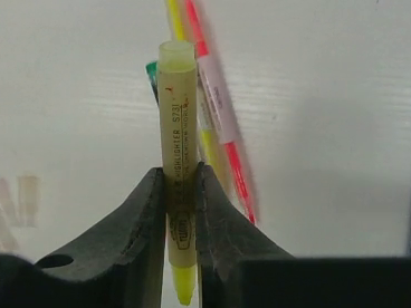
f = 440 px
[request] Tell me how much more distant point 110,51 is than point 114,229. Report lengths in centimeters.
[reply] 17.8
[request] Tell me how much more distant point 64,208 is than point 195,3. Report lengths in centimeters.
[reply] 4.0
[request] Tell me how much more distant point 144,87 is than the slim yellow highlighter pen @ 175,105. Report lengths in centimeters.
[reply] 13.3
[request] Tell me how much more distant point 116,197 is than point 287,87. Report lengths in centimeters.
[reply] 4.2
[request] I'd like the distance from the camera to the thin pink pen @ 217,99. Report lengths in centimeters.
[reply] 24.5
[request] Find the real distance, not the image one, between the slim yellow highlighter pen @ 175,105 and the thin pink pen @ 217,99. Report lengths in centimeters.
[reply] 11.8
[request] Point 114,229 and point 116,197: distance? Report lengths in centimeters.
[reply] 18.5
